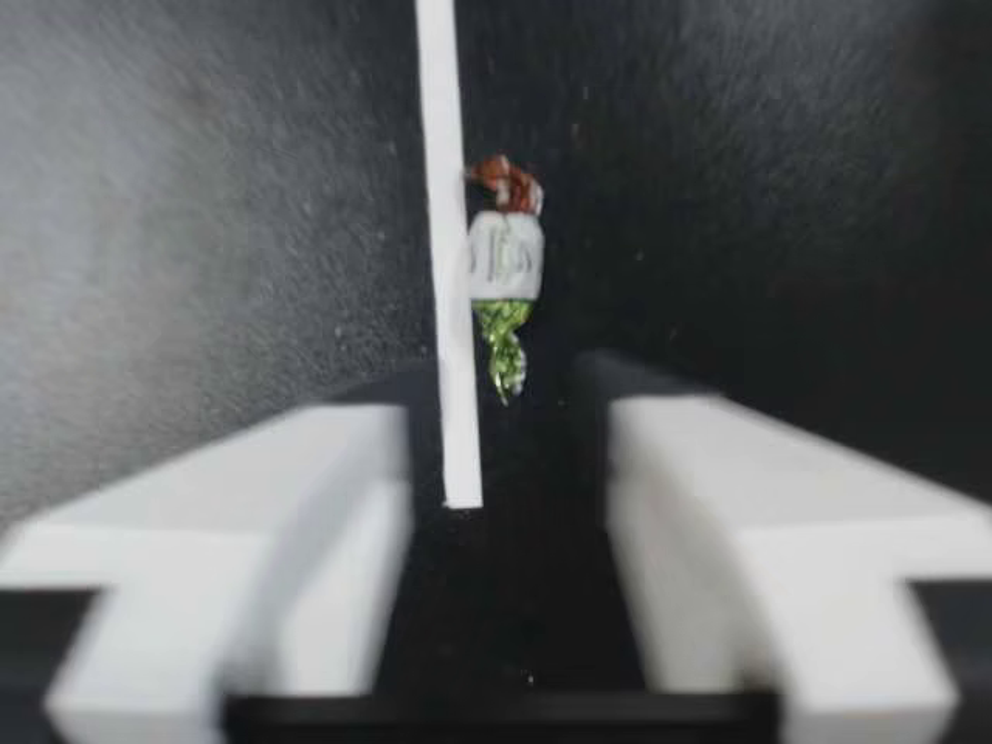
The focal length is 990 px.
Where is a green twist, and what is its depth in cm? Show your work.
Position in the image: (501, 316)
Edge pixels: (502, 301), (502, 402)
Apparent span = 402 - 301 = 101 px
Physical span ≈ 2.5 cm
Depth = focal length × physical span / apparent span = 990 × 2.5 / 101 = 24.5 cm
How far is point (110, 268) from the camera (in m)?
0.250
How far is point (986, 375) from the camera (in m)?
0.244
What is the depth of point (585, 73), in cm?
24.8
